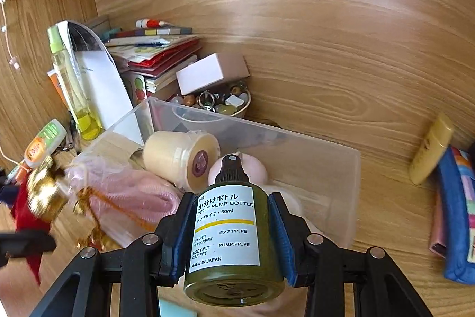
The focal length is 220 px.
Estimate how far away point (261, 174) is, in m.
0.208
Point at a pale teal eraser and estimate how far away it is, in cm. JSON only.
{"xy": [177, 314], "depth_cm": 13.4}
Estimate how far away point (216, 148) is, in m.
0.236
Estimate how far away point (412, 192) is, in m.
0.207
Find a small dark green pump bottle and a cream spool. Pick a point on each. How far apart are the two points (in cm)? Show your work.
Small dark green pump bottle: pixel (231, 237), depth ≈ 7.6 cm
Cream spool: pixel (179, 158), depth ≈ 20.0 cm
Offset across the image ≈ 5.4 cm
Depth offset = 20.0 - 7.6 = 12.4 cm
Straight-line distance = sqrt(offset across the image^2 + depth offset^2) = sqrt(5.4^2 + 12.4^2) = 13.5 cm
